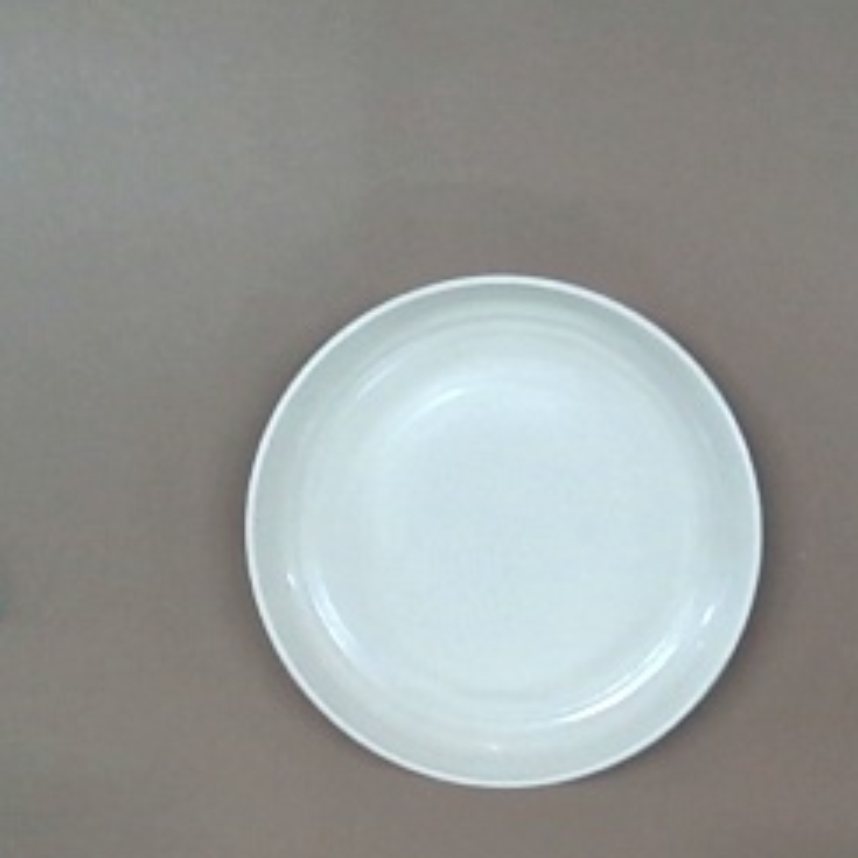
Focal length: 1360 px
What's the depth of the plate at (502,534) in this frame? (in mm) 542 mm
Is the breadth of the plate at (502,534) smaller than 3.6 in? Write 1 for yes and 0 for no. 0
